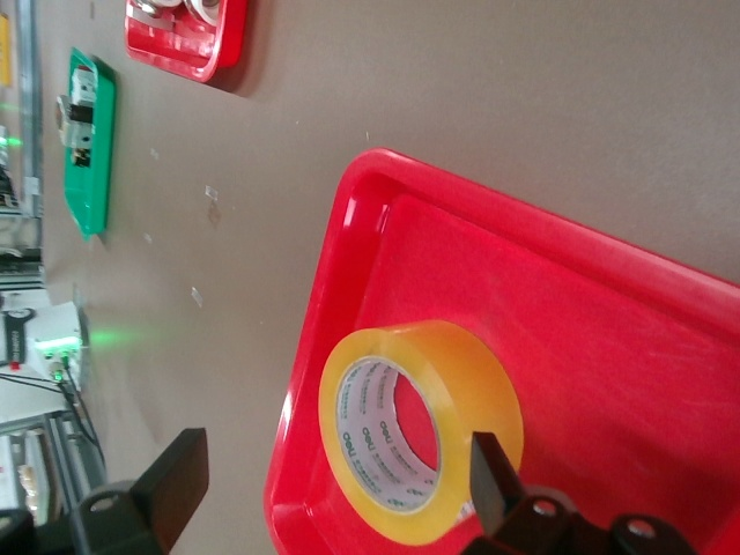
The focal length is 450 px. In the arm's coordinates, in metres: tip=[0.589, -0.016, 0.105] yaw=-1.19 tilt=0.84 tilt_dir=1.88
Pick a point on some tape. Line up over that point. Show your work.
Tape: pixel (463, 375)
Spot straight below the gripper: (450, 401)
Gap right in the picture ≈ -0.003 m
Gap up in the picture ≈ 0.009 m
Picture right, in the arm's axes = (cos(yaw), sin(yaw)) = (cos(-1.19), sin(-1.19)) = (0.372, -0.928)
Picture up, in the arm's axes = (-sin(yaw), cos(yaw)) = (0.928, 0.372)
Move = gap right · picture right + gap up · picture up = -0.003 · (0.372, -0.928) + 0.009 · (0.928, 0.372) = (0.007, 0.006) m
Target = tip + move = (0.589, -0.016) + (0.007, 0.006) = (0.596, -0.010) m
Distance to move = √(0.007² + 0.006²) = 0.009 m
Lined up before the move (within 0.02 m)? 0.009 < 0.02, so yes
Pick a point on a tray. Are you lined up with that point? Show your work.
Tray: pixel (578, 301)
Spot straight below the gripper: (450, 401)
Gap right in the picture ≈ 0.039 m
Gap up in the picture ≈ 0.046 m
Picture right, in the arm's axes = (cos(yaw), sin(yaw)) = (cos(-1.19), sin(-1.19)) = (0.372, -0.928)
Picture up, in the arm's axes = (-sin(yaw), cos(yaw)) = (0.928, 0.372)
Move = gap right · picture right + gap up · picture up = 0.039 · (0.372, -0.928) + 0.046 · (0.928, 0.372) = (0.057, -0.019) m
Target = tip + move = (0.589, -0.016) + (0.057, -0.019) = (0.646, -0.035) m
Distance to move = √(0.057² + (-0.019)²) = 0.060 m
Lined up (within 0.02 m)? 0.060 ≥ 0.02, so no
